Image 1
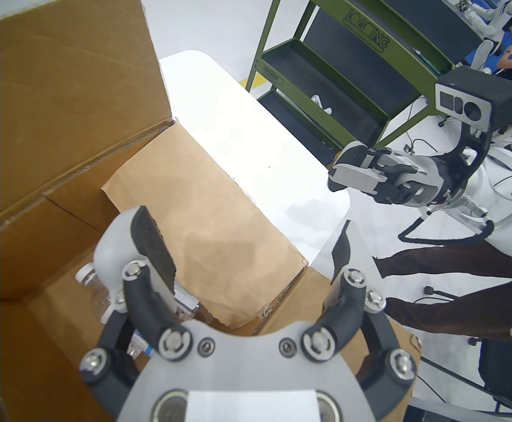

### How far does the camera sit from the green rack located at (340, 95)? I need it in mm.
954 mm

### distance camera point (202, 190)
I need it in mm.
224 mm

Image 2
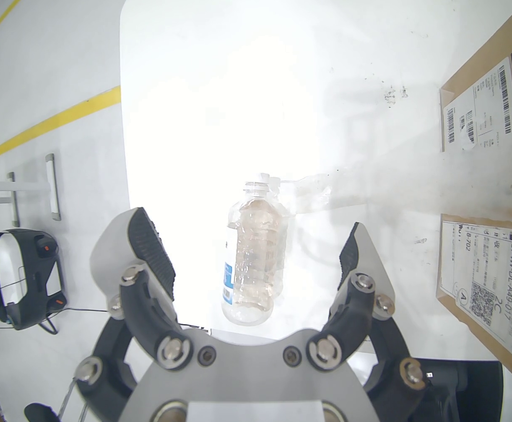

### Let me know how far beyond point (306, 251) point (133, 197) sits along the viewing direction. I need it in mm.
79 mm

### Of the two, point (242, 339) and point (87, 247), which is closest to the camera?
point (242, 339)

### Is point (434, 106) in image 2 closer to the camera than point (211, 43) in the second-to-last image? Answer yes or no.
yes

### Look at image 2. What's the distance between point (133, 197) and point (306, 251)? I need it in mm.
302 mm

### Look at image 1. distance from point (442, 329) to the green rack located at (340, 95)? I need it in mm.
1141 mm

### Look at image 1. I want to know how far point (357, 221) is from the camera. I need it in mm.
1304 mm

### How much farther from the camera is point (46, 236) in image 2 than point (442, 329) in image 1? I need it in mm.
648 mm

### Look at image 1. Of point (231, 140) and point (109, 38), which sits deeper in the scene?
point (231, 140)

